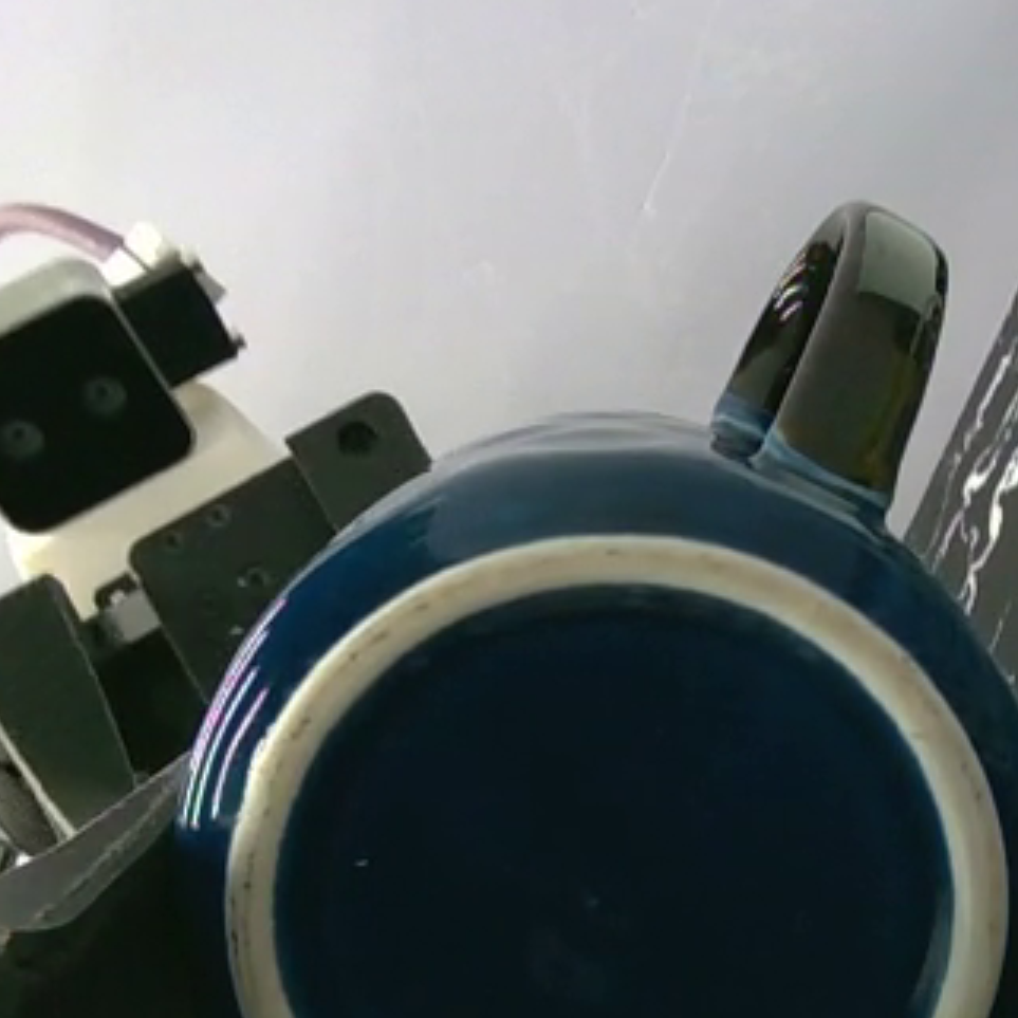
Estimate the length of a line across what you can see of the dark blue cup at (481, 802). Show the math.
True size ≈ 7.3 cm
Edges: (183, 860), (1011, 700)
Size in pixels = √((1011 - 183)² + (860 - 700)²) = 843 px
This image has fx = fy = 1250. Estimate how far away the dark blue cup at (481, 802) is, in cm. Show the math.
Distance from the camera = focal length × true size / size in pixels = 1250 × 7.3 / 843 = 10.8 cm
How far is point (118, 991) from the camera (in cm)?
10.0
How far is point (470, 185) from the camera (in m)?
0.70
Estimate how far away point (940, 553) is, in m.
0.70
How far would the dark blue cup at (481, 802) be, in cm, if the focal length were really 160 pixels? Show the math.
Distance from the camera = focal length × true size / size in pixels = 160 × 7.3 / 843 = 1.4 cm
